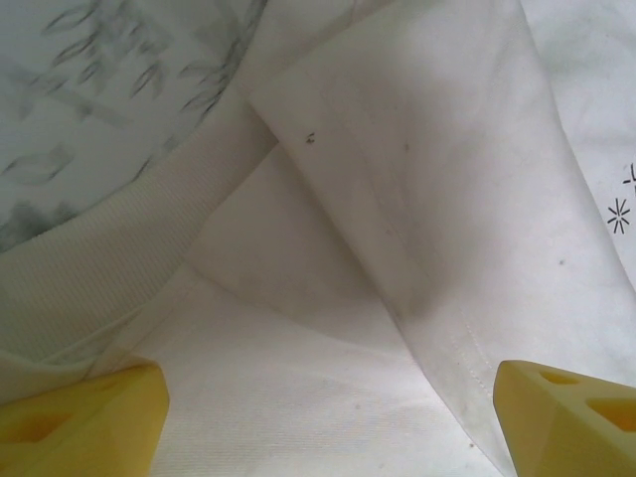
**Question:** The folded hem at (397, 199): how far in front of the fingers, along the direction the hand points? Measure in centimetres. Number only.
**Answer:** 4.6

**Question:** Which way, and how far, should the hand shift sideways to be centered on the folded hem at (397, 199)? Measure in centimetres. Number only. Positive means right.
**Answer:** 2.2

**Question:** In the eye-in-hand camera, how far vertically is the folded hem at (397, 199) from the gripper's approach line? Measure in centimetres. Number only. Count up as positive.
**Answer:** 3.0

